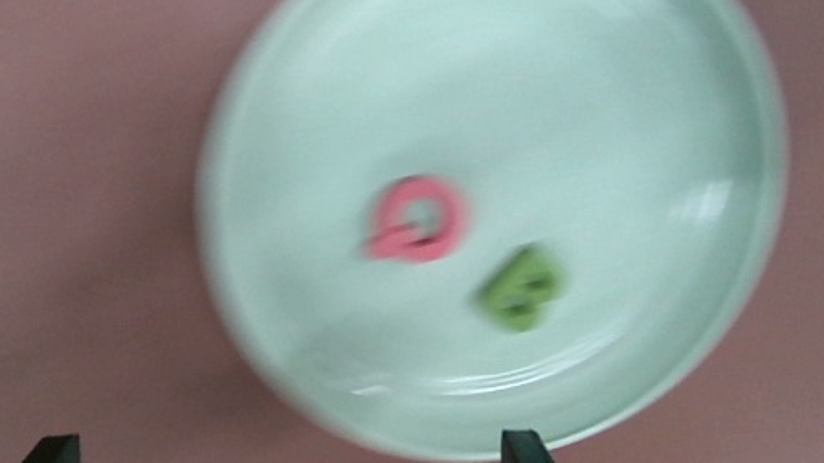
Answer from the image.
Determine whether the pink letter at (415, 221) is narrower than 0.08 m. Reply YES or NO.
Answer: YES
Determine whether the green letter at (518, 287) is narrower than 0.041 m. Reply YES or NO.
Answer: YES
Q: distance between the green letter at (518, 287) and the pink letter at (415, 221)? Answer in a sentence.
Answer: The estimated distance from the pink letter at (415, 221) to the green letter at (518, 287) is 0.048 m.
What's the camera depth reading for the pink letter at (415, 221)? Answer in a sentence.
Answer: The camera's distance to the pink letter at (415, 221) comes out to 0.261 m.
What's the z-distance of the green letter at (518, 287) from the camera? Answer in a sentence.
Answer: The distance from the camera to the green letter at (518, 287) is 0.270 m.
